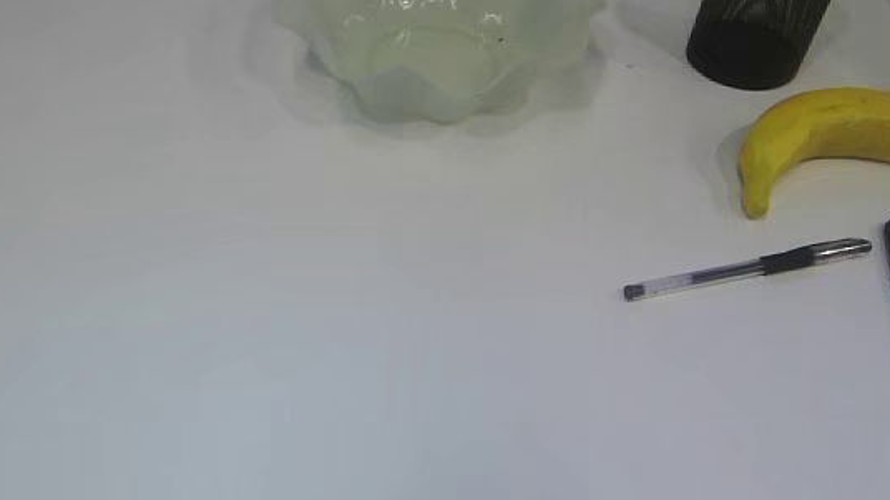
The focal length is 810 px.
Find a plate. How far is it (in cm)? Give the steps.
Pixel: (435, 52)
Opposite edges: (316, 60), (580, 60)
Size in the image = 580 − 316 = 264 px
Physical size ≈ 18.2 cm
Distance from the camera = focal length × physical size ÷ size in the image = 810 × 18.2 ÷ 264 = 55.8 cm
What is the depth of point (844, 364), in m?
0.43
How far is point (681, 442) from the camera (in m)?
0.40
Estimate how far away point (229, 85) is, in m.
0.56
